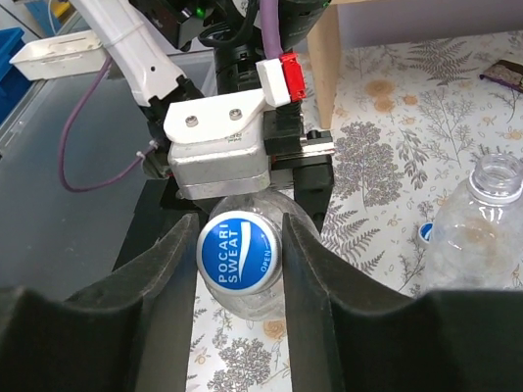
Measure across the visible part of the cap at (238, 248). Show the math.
Physical size ≈ 2.8 cm
Edge pixels: (238, 211), (238, 295)
Apparent size = 295 − 211 = 84 px
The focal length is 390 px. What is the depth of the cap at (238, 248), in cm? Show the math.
Distance from the camera = focal length × physical size ÷ apparent size = 390 × 2.8 ÷ 84 = 13.0 cm
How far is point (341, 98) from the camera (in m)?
0.629
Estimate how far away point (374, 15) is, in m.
0.682
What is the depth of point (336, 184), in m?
0.524
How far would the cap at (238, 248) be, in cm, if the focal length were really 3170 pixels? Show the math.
Distance from the camera = focal length × physical size ÷ apparent size = 3170 × 2.8 ÷ 84 = 105.7 cm
